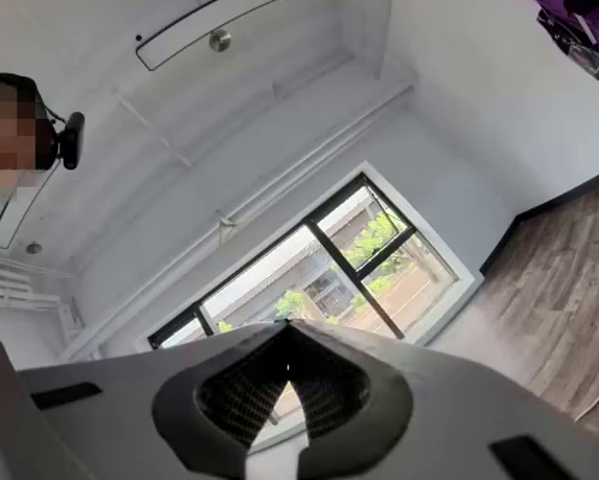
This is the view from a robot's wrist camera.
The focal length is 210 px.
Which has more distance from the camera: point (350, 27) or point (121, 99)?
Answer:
point (350, 27)
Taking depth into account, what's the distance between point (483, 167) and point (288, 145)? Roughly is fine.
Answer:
about 2.2m
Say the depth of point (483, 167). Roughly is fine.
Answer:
about 1.9m
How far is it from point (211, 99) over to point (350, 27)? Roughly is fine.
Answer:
about 1.9m
